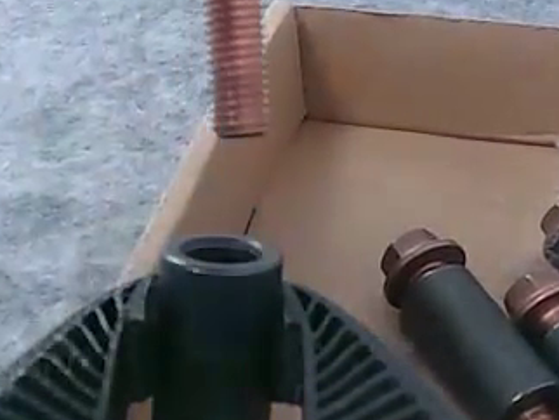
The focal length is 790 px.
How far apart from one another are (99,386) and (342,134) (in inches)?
5.96

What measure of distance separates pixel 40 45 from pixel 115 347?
0.652ft

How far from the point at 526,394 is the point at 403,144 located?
0.321 ft

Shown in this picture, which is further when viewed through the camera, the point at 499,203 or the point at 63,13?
the point at 63,13

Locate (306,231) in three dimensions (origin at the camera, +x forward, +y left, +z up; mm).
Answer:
(211, -7, -6)

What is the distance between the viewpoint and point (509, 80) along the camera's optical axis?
0.220m

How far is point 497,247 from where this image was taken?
205 millimetres

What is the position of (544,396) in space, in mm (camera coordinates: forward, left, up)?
(158, -50, -35)

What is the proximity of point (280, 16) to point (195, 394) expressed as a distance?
0.401ft

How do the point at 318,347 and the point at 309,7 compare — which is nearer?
the point at 318,347

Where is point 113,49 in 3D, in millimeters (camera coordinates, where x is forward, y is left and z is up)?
(276, 60, 58)

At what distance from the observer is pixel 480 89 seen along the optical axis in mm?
224

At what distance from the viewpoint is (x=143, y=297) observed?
12.1cm

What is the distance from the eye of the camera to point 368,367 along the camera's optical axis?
0.345 ft

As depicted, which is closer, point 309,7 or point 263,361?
point 263,361

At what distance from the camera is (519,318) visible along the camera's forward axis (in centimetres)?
17.4

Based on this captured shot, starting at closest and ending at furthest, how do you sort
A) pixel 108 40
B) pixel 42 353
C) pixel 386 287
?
pixel 42 353, pixel 386 287, pixel 108 40

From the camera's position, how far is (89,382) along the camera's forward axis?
0.102m

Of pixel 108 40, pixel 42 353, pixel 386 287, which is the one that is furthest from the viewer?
pixel 108 40

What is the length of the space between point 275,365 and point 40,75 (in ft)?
0.582

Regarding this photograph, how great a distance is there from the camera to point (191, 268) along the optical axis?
11.4 centimetres

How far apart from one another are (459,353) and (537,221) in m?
0.062

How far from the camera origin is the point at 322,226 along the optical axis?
0.212 meters
